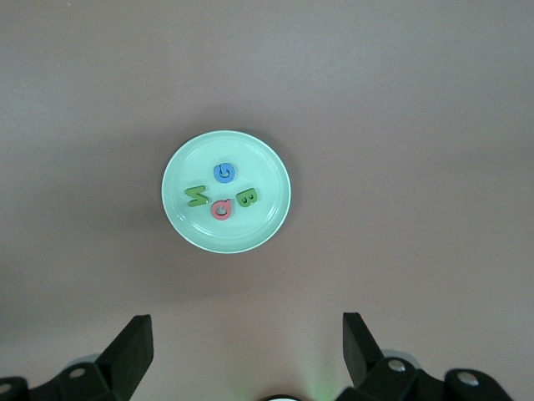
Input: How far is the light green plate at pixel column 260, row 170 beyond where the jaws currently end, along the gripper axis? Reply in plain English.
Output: Something like 0.359 metres.
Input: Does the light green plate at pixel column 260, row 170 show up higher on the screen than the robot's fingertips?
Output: Yes.
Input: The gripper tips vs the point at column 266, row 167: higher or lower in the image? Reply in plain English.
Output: The gripper tips are lower in the image.
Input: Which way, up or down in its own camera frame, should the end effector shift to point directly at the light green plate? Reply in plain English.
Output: Go up.
